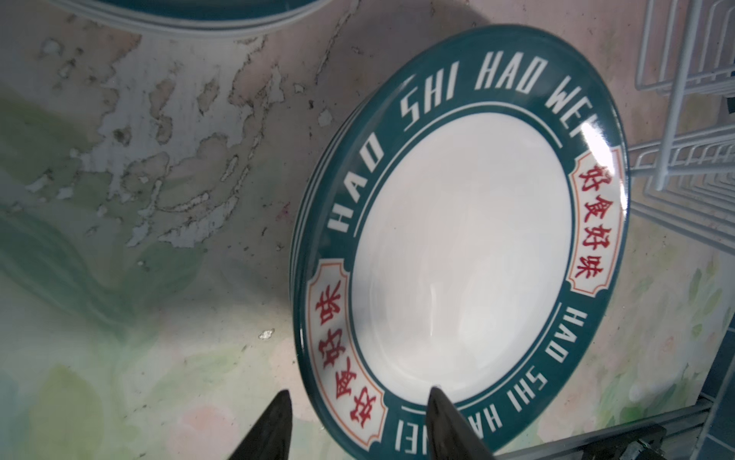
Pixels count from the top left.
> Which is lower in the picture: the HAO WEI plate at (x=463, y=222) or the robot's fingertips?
the robot's fingertips
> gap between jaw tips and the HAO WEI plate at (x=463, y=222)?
98 mm
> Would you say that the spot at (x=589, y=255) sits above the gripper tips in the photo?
yes
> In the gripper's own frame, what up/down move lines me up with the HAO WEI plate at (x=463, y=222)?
up by 38 mm
